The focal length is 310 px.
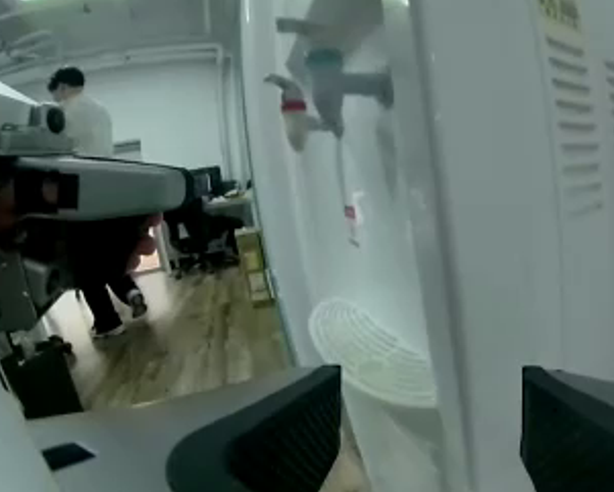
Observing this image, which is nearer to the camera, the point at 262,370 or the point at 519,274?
the point at 519,274

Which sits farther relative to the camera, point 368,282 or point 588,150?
point 368,282

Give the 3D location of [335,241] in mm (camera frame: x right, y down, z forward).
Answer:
(34, -5, 379)

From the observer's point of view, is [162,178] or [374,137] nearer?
[162,178]

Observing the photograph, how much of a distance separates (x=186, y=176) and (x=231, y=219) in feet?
12.47

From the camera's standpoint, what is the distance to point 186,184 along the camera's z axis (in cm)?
20.4

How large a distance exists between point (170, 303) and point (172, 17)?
3522 millimetres

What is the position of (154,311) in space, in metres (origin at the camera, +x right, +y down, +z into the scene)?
(-1.204, 0.500, 2.494)

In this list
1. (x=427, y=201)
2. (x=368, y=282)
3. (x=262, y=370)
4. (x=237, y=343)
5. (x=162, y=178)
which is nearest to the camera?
(x=427, y=201)

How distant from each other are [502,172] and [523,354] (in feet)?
0.34

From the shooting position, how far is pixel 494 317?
0.434 feet

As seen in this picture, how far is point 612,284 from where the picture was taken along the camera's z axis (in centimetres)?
16.4

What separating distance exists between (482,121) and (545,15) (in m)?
0.10

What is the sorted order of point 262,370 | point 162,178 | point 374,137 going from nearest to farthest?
1. point 162,178
2. point 374,137
3. point 262,370

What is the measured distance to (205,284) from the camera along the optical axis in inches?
120.23

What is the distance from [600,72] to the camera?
0.453 ft

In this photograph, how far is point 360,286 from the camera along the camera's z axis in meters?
0.33

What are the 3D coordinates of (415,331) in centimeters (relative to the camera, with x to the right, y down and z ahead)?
(7.8, 6.7, 22.2)

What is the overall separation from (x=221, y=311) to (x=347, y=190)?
1.99 meters

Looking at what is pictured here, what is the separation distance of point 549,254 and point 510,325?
50 mm

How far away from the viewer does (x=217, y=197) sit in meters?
4.14

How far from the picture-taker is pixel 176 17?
11.839ft

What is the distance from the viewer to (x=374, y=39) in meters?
0.20
